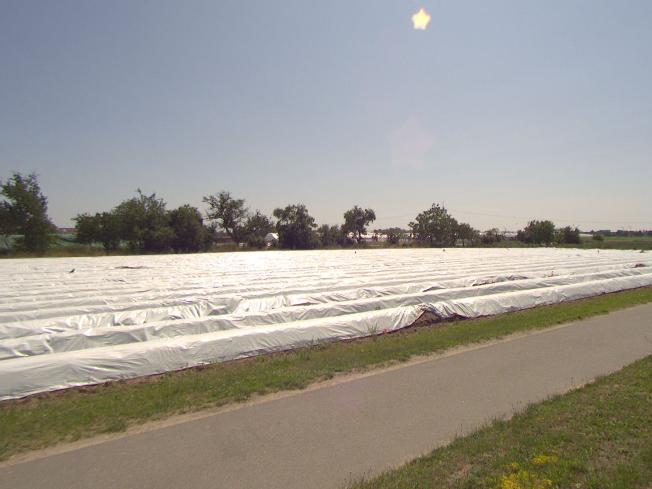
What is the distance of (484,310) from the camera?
13.2 meters

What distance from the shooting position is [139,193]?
6458 centimetres

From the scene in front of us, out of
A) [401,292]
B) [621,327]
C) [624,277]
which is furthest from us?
[624,277]

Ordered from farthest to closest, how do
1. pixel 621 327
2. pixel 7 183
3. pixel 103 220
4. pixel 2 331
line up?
1. pixel 103 220
2. pixel 7 183
3. pixel 2 331
4. pixel 621 327

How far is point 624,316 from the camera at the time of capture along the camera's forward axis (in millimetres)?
10937

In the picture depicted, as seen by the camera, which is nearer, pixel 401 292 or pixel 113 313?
pixel 113 313

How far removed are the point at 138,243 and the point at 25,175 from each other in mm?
15003

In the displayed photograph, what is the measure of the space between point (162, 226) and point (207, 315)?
56.8 metres

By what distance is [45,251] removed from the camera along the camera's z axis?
57354 mm

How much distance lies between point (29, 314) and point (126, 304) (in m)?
2.29

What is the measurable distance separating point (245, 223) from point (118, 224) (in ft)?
55.5

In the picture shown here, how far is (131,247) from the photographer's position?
2562 inches

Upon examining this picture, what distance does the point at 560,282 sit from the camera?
19.4 m

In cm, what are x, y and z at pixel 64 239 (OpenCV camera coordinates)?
(-3509, -67, 6613)

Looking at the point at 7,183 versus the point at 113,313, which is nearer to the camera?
the point at 113,313

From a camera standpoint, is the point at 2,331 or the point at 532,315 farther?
the point at 532,315

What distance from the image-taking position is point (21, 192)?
177 feet

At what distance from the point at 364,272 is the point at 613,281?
12.4m

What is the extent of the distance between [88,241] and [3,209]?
926cm

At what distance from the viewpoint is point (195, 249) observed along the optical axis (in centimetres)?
6648

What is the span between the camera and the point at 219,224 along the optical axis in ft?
252

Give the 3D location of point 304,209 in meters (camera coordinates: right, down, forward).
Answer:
(-3.49, -5.63, 79.42)

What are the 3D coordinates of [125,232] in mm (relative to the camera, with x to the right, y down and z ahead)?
(-25335, -1455, 61945)
